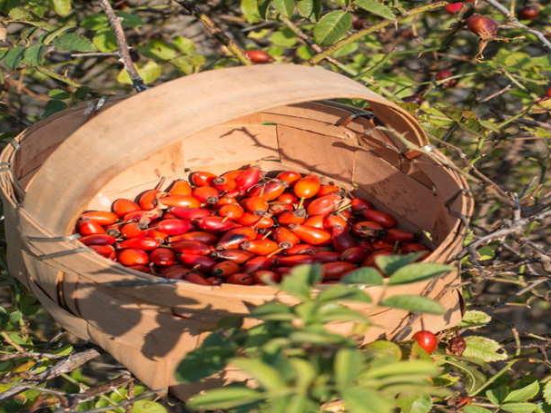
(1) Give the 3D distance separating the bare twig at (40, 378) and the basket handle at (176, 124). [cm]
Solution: around 16.5 centimeters
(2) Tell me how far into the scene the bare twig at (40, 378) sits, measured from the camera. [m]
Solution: around 0.527 meters
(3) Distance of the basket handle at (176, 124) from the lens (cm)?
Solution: around 47.3 centimeters
